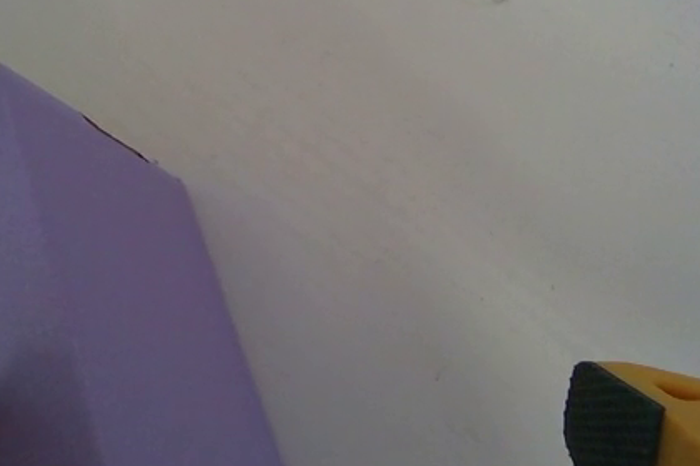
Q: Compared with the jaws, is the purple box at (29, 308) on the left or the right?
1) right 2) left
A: 2
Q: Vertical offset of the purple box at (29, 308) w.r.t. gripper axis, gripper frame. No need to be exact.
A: 1 centimeter up.
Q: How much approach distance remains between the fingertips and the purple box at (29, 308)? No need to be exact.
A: 1 centimeter.
